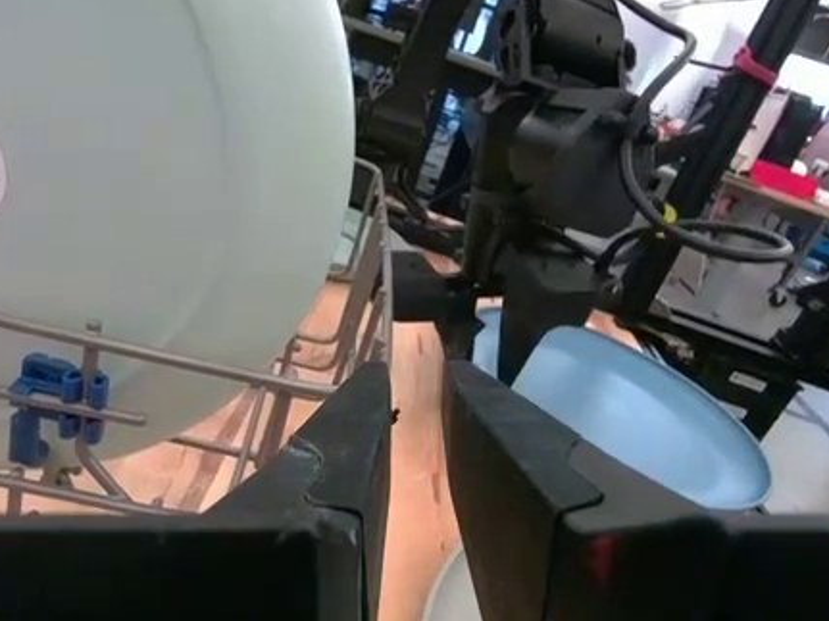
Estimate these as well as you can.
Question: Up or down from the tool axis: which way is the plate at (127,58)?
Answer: up

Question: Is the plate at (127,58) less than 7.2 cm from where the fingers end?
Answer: no

